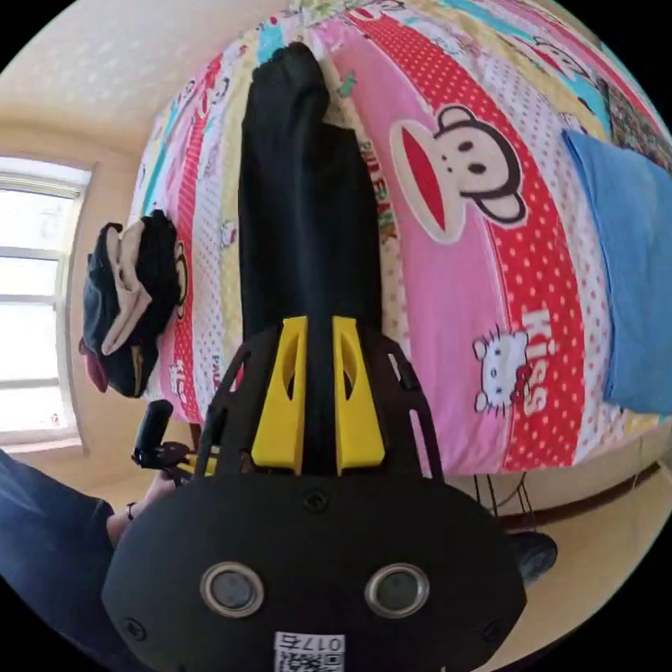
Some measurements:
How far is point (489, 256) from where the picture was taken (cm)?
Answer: The camera is 18.3cm from point (489, 256).
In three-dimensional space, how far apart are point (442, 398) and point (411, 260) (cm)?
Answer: Estimated: 14.1cm.
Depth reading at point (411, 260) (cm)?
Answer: Somewhere near 22.1cm.
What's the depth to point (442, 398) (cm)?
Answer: Somewhere near 20.5cm.
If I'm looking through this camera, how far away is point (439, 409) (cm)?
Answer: Approximately 20.5cm.
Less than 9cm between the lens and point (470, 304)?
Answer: No
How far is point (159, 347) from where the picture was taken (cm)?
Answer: Point (159, 347) sits about 47.5cm away.
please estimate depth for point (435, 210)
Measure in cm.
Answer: Depth: 20.5cm.
